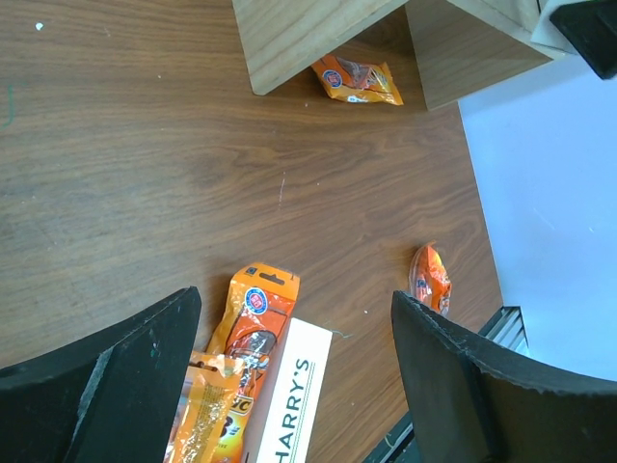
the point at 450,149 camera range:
71.8 cm
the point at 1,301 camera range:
24.1 cm
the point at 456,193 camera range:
71.2 cm
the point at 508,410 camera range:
6.0 cm
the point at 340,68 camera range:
46.5 cm
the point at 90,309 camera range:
27.4 cm
